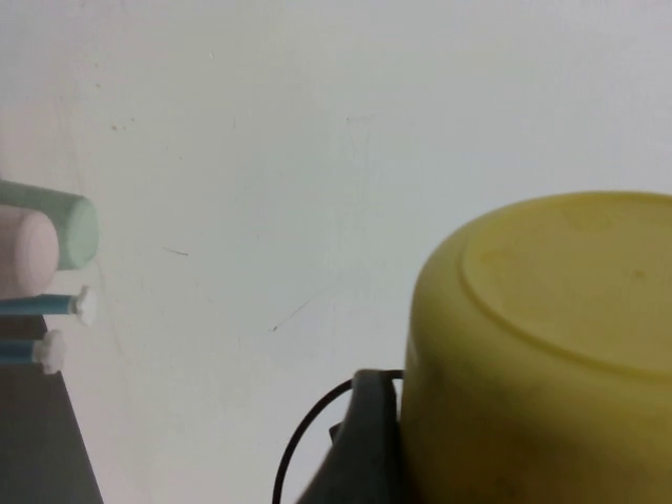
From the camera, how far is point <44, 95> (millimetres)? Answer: 642 mm
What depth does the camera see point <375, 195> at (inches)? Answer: 27.1 in
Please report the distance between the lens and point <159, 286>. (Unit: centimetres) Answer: 75.3 cm
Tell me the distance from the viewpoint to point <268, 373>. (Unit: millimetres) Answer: 823 mm
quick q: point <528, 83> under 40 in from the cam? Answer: yes
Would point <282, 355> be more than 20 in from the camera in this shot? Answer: yes
